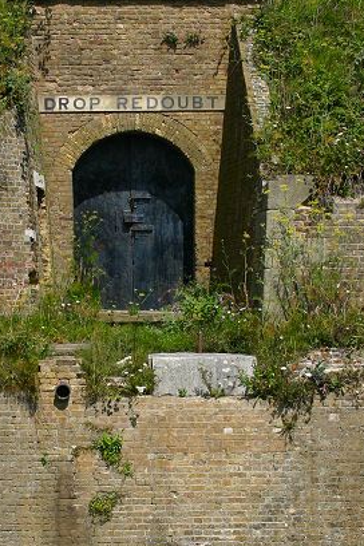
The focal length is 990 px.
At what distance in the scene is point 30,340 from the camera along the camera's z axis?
9.10 meters

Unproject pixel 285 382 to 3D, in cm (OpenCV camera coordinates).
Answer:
(97, 102, 924)

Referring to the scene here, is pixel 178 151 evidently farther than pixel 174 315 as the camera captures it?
Yes

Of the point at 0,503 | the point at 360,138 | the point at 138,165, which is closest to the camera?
the point at 0,503

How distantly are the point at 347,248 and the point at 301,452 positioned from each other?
2364mm

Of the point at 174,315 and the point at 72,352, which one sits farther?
the point at 174,315

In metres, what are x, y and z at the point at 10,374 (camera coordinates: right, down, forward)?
(-1.58, 0.93, 8.96)

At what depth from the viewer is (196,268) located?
1292 centimetres

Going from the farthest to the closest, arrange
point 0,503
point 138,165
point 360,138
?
point 138,165, point 360,138, point 0,503

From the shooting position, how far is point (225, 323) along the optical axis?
10.2m

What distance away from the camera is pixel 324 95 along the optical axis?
38.1 ft

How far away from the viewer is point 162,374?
9.20 metres

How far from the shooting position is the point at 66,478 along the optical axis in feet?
29.4

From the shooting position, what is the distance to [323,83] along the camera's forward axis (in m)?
11.8

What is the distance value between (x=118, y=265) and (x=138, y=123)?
1858mm

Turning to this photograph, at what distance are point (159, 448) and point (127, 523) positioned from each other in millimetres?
747

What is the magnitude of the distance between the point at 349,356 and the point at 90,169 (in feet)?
16.6

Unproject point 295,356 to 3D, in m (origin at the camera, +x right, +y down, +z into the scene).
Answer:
(1.07, 0.80, 9.41)

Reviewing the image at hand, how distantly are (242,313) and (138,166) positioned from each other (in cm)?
347

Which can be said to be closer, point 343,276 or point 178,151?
point 343,276

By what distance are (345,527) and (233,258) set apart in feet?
12.9

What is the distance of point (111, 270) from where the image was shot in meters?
13.0

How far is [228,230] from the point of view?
487 inches
